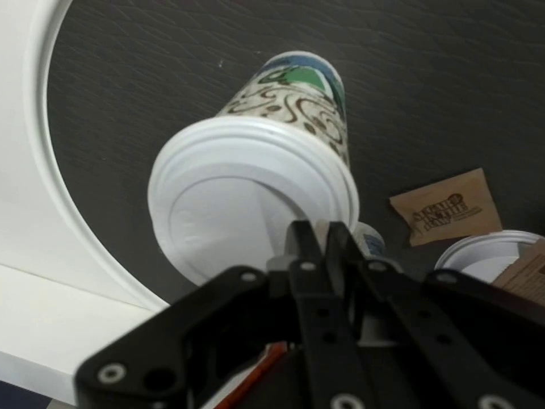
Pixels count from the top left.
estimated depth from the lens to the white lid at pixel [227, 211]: 17.0 cm
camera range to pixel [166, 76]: 28.7 cm
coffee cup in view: yes
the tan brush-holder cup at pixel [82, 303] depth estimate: not visible
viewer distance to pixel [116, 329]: 47.1 cm
